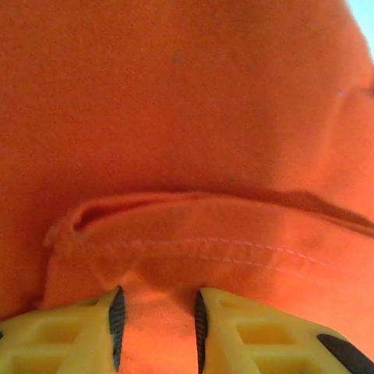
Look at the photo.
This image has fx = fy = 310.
Q: Give me the in-plane correction for aiming the gripper at the orange-red t-shirt located at (147, 117).
(a) left: 0.1 inches, then down: 2.2 inches
(b) left: 0.1 inches, then up: 2.2 inches
A: b
Q: Along the direction of approach, how far does the orange-red t-shirt located at (147, 117) lie ahead of the tips in inches?
A: 0.2 inches
